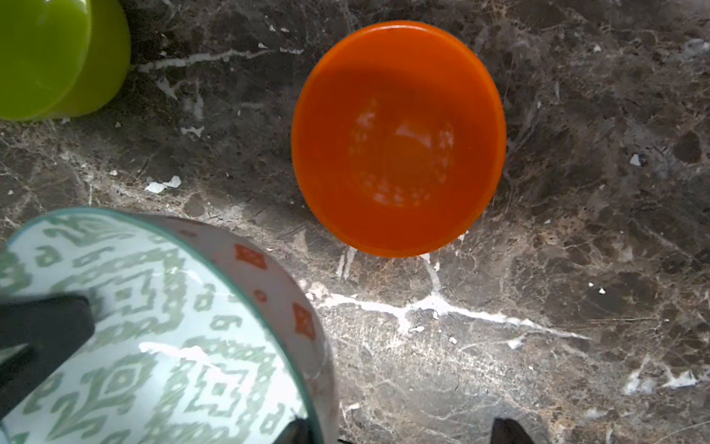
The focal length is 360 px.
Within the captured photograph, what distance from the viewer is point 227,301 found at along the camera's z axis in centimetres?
14.4

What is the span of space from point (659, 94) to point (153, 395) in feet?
0.987

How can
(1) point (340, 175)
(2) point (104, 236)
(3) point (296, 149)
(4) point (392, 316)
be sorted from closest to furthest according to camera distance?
(2) point (104, 236)
(3) point (296, 149)
(1) point (340, 175)
(4) point (392, 316)

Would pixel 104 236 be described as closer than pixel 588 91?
Yes

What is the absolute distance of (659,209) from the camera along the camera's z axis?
201 mm

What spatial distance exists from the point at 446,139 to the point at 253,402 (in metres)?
0.161

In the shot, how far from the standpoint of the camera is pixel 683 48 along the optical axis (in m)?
0.192

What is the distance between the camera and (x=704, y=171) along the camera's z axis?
19.3cm

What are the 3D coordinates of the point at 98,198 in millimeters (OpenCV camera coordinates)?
(-195, -16, 304)

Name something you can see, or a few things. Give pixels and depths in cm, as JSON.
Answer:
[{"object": "plain lime bowl", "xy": [20, 13], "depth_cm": 28.3}, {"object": "pale green patterned bowl", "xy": [158, 376], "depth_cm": 15.3}, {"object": "plain orange bowl", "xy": [398, 138], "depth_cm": 22.2}]

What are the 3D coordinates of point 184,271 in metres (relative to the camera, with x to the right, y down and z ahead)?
(-0.063, 0.018, 0.145)

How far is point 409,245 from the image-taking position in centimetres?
18.8

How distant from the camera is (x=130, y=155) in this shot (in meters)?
0.294

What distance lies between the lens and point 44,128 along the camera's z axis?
12.26 inches

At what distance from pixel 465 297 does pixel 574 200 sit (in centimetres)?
9.1

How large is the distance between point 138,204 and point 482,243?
258 millimetres

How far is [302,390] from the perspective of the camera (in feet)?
0.271

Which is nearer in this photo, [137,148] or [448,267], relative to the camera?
[448,267]
